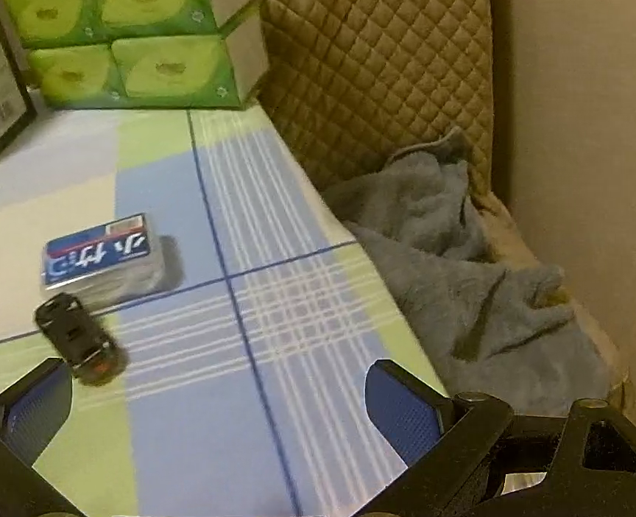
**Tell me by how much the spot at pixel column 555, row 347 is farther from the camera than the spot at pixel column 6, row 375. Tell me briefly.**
By about 33.6 cm.

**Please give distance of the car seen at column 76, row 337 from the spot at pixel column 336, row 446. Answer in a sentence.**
The distance is about 16.8 cm.

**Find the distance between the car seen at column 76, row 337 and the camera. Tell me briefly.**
Somewhere near 30.8 cm.

